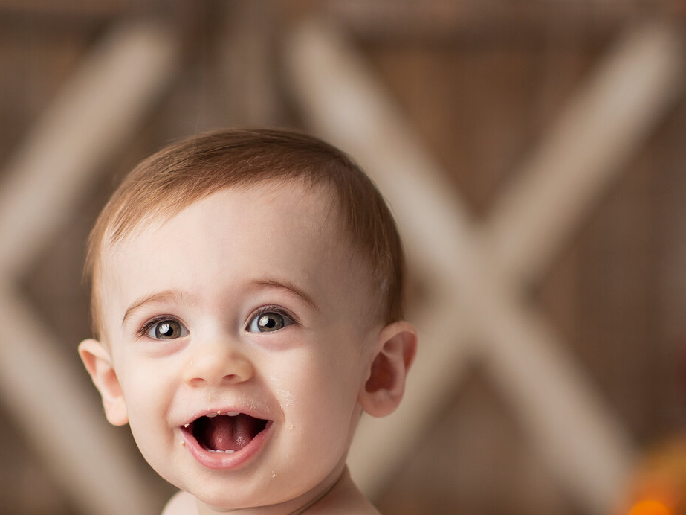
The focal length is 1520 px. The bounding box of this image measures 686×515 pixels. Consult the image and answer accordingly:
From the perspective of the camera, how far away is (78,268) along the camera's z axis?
9.37ft

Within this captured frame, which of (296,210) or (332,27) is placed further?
(332,27)

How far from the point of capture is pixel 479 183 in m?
2.92

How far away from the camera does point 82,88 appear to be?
2863 mm

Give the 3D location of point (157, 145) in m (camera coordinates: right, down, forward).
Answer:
(-0.35, -0.21, 2.89)

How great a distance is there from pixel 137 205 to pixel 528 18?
78.9 inches

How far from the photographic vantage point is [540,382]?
2.89 metres

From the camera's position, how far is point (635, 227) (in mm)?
2929

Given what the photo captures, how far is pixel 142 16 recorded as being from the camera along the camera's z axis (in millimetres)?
2855

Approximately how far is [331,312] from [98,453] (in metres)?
1.96

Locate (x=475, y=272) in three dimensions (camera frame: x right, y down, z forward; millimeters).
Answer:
(249, 30, 2896)

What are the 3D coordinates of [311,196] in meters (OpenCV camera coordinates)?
(-0.02, -0.04, 0.97)

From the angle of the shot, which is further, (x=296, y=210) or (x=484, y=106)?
(x=484, y=106)

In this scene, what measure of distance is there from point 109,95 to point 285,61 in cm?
34

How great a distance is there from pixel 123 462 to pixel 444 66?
96cm

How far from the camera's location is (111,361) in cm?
102

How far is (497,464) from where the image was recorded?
2.90m

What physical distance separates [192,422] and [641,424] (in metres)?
2.06

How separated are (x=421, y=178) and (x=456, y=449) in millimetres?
519

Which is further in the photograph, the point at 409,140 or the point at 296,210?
the point at 409,140

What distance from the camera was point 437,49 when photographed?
2915 mm
